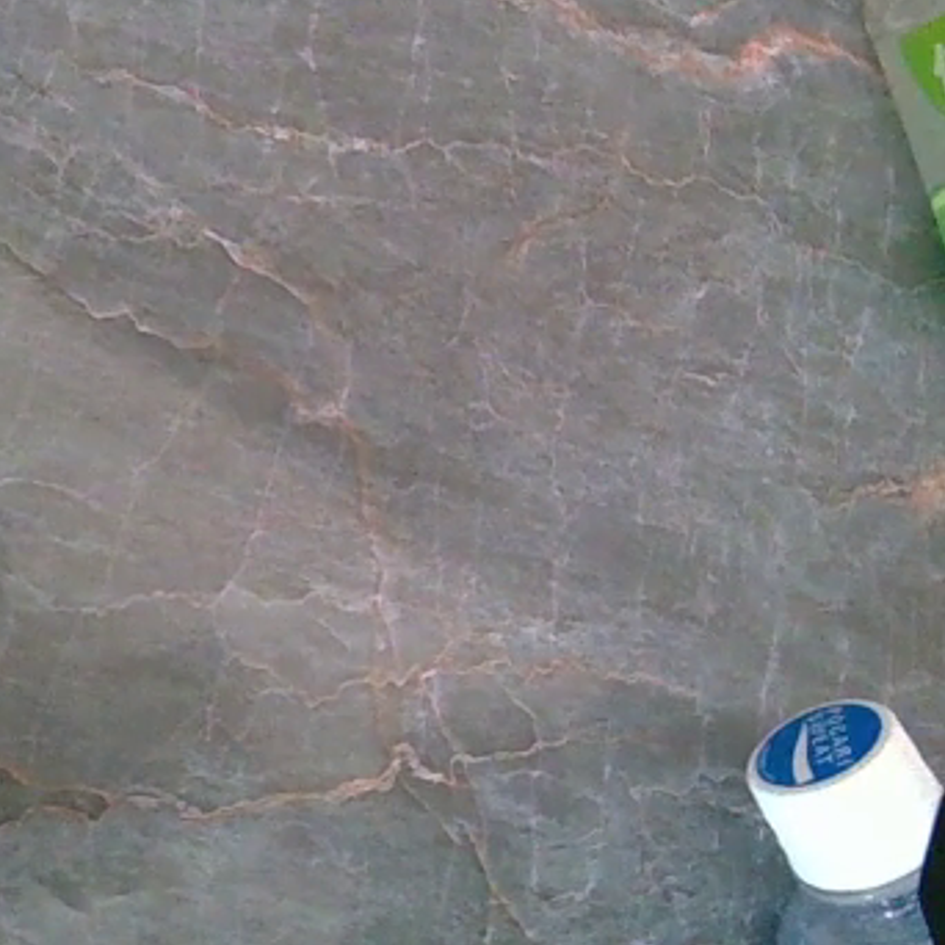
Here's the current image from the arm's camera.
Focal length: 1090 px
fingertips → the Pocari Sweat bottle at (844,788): 14 cm
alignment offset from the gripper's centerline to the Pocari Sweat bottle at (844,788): right by 9 cm, down by 7 cm
